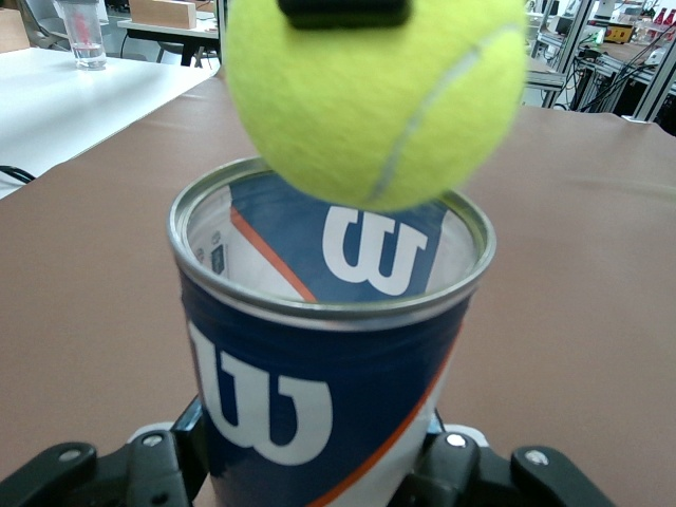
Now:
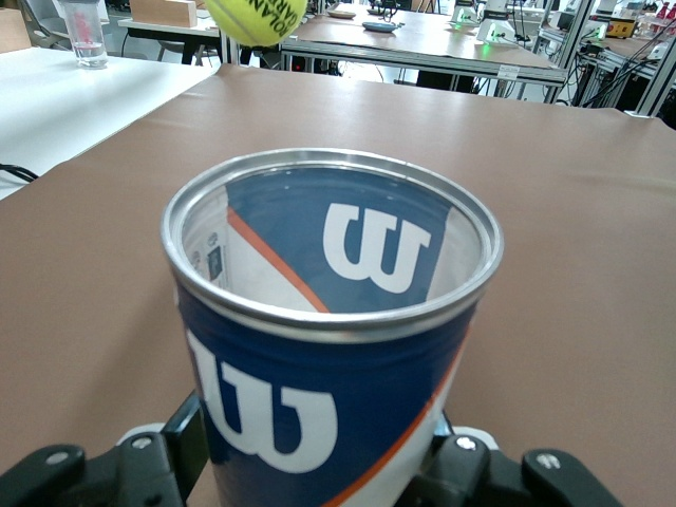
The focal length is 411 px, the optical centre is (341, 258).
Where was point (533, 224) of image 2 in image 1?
[530, 228]
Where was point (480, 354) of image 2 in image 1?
[475, 358]
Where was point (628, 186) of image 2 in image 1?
[625, 191]
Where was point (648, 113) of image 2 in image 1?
[645, 118]
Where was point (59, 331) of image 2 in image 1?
[55, 333]
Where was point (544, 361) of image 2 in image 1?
[539, 366]
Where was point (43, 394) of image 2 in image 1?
[38, 397]
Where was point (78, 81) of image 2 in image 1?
[77, 82]
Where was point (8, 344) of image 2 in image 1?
[4, 346]
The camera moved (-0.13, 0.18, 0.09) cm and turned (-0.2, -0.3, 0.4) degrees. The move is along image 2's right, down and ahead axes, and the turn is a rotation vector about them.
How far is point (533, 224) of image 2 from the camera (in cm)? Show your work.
Match in image 1: (530, 228)
Lens distortion: small
With the camera's turn undone = (530, 228) rotated by (0.2, 0.3, -0.4) degrees = (532, 225)
Parallax in x = 532 - 533 = -1 px, too small to triangulate
Depth by eye ≈ 53.3 cm
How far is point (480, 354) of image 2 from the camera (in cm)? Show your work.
Match in image 1: (475, 358)
Lens distortion: small
With the camera's turn undone = (475, 358) rotated by (0.2, 0.3, -0.4) degrees = (478, 356)
Parallax in x = 478 - 480 = -2 px, too small to triangulate
Depth by eye ≈ 33.8 cm
